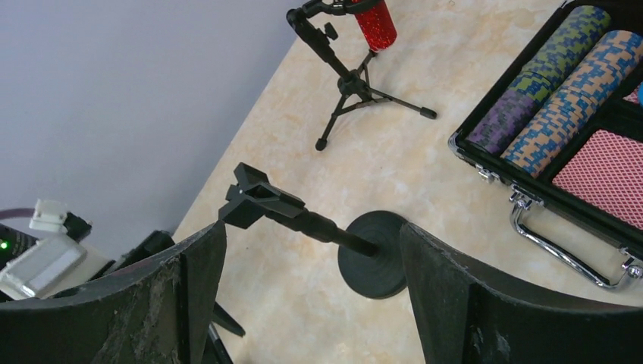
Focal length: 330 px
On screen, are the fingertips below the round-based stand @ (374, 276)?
no
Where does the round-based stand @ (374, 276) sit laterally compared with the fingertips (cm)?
right 6.7 centimetres
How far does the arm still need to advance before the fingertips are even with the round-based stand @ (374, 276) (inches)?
around 3.5 inches
